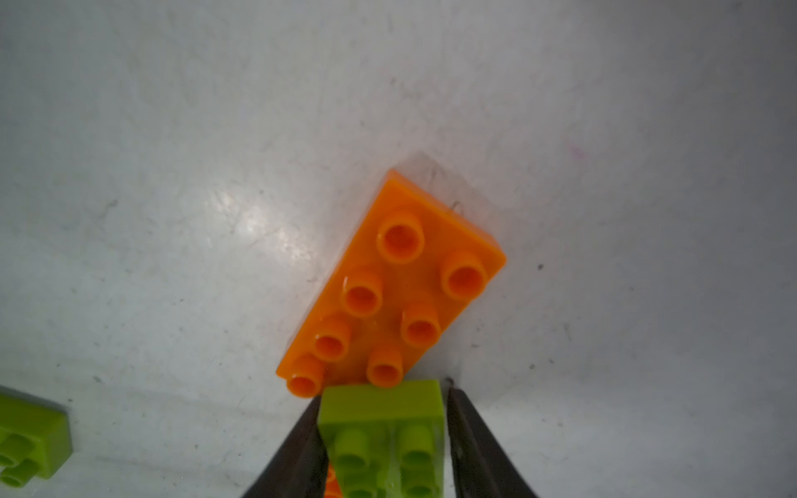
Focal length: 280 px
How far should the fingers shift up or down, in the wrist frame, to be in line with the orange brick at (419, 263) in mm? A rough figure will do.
56mm up
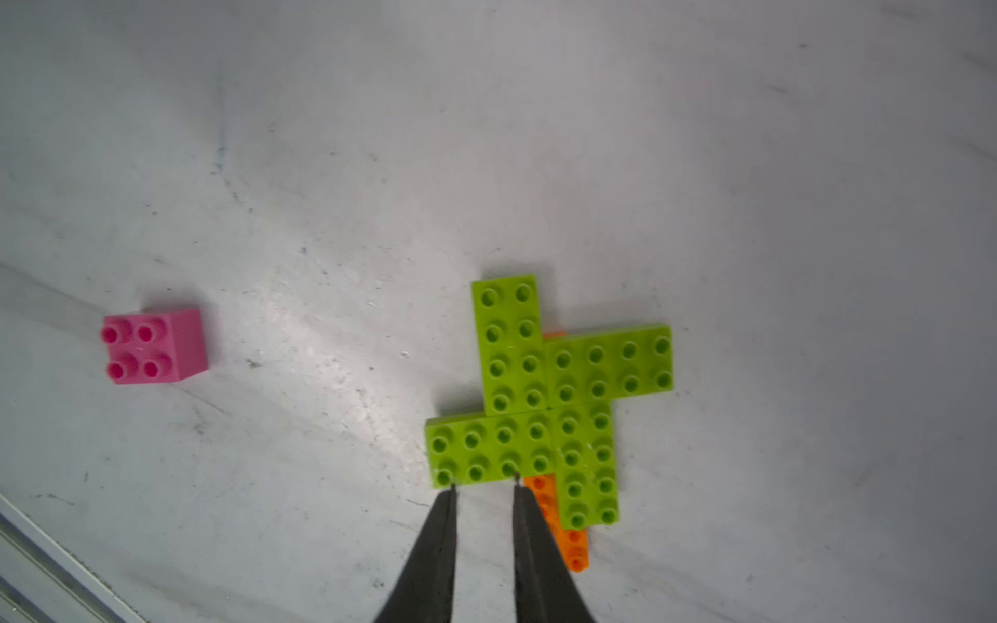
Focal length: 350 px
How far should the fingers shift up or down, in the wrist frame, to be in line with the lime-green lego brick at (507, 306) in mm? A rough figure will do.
15mm up
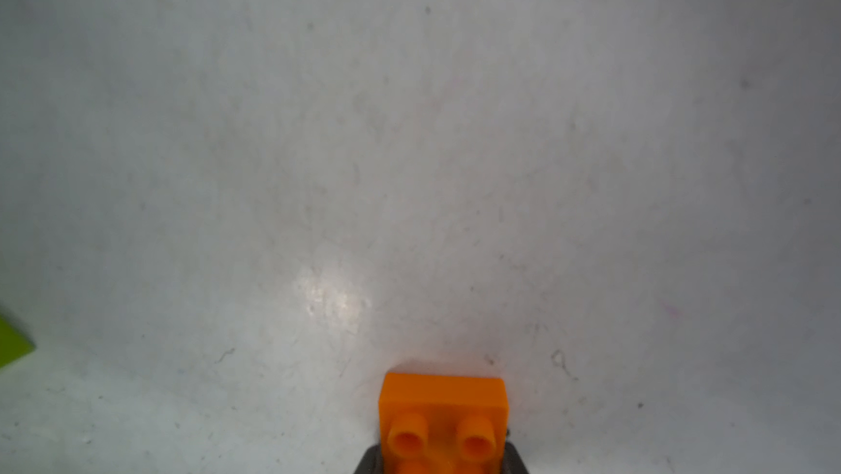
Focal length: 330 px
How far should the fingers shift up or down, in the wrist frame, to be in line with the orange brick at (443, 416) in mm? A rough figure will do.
25mm up
